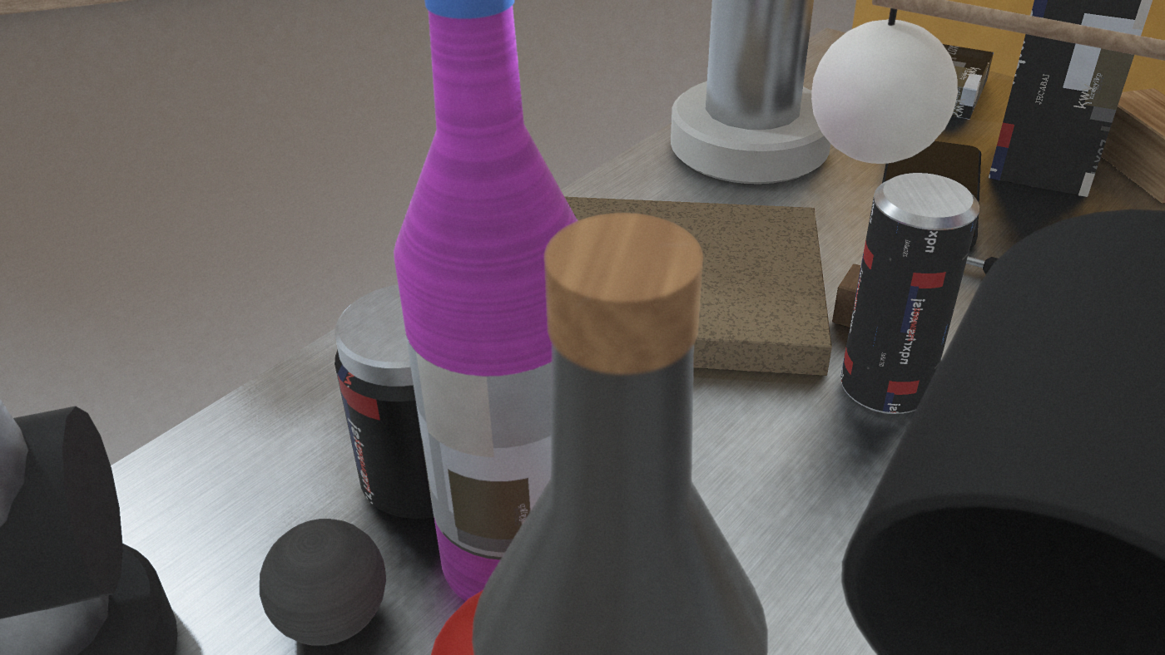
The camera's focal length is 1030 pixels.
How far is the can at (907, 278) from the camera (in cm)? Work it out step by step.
Real span ≈ 13.9 cm
Opposite edges: (874, 411), (933, 175)
Span in pixels = √((933 − 874)² + (411 − 175)²) = 243 px
Depth = focal length × real span / span in pixels = 1030 × 13.9 / 243 = 58.9 cm
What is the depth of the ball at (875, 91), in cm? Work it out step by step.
Real span ≈ 5.5 cm
Opposite edges: (811, 91), (957, 91)
Span in pixels = 957 − 811 = 146 px
Depth = focal length × real span / span in pixels = 1030 × 5.5 / 146 = 38.8 cm
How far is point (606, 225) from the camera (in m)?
0.203
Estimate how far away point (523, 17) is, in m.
2.740
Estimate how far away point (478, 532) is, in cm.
45.9
